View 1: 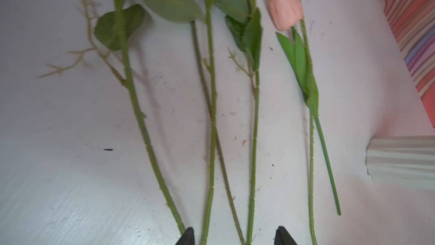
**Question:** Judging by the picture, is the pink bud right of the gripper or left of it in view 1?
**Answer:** right

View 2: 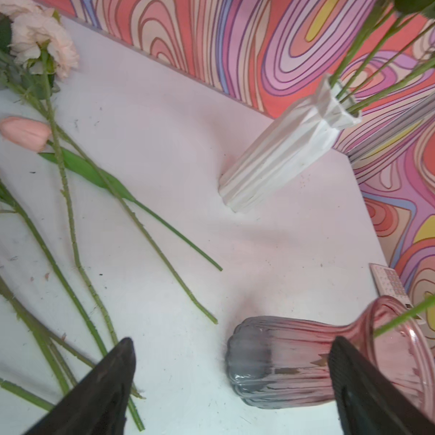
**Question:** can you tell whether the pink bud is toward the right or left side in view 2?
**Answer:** left

